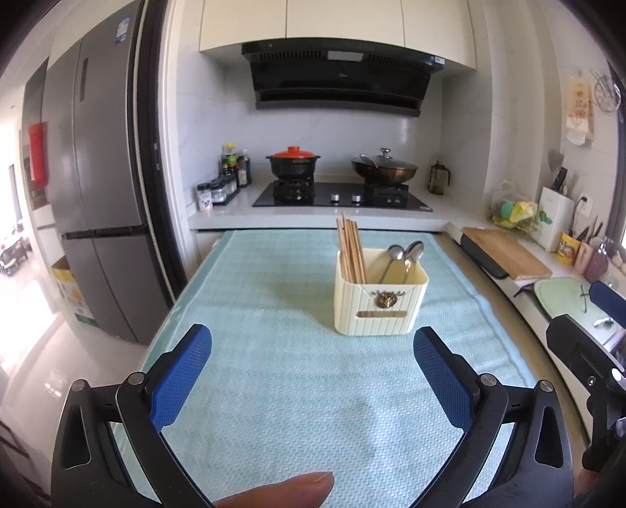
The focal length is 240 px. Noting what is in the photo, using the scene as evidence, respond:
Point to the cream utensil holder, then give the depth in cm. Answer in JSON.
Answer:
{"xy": [379, 309], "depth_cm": 40.9}

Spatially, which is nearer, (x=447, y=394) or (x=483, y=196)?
(x=447, y=394)

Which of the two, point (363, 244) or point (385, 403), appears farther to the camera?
point (363, 244)

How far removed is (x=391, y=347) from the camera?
42.0 centimetres

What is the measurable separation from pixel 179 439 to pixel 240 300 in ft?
1.130

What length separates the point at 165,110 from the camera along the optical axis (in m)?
0.589

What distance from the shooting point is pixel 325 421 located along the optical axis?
11.67 inches

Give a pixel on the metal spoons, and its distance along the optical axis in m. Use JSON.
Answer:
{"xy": [414, 249], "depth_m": 0.472}

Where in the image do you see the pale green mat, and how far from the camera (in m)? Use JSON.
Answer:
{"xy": [274, 390], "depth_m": 0.344}

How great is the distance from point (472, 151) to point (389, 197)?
1.668ft

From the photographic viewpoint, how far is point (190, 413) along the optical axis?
0.288 m

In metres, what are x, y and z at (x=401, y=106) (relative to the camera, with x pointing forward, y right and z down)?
(1.043, 0.484, -0.813)

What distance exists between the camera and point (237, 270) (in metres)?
0.644

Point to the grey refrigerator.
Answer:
(101, 195)

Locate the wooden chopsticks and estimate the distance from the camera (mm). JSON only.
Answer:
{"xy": [351, 250], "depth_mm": 485}

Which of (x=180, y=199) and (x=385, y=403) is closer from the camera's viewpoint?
(x=385, y=403)

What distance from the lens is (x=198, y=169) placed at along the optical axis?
0.916 metres

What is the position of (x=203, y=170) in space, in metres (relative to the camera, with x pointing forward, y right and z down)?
(0.962, -0.483, -0.397)

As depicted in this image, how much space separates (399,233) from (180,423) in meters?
0.861

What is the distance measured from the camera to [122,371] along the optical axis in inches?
40.30

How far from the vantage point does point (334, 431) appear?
281 mm

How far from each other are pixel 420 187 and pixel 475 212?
0.456 m
